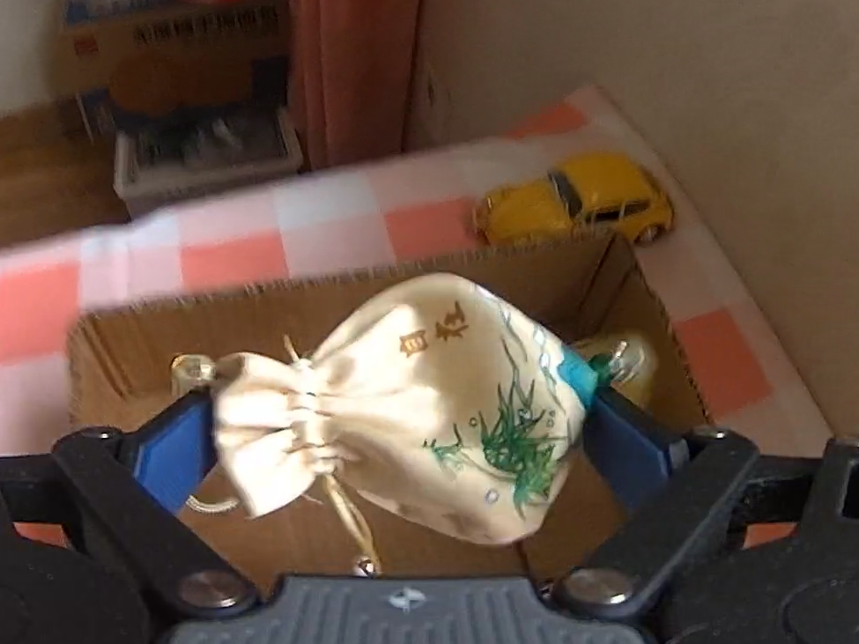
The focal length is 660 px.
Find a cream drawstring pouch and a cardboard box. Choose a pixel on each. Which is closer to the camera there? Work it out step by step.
Cream drawstring pouch: pixel (440, 402), depth ≈ 13.5 cm
Cardboard box: pixel (581, 286), depth ≈ 29.1 cm
Depths: 13.5 < 29.1
Closer: cream drawstring pouch
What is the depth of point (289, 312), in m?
0.255
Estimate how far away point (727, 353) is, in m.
0.315
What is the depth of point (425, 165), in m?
0.392
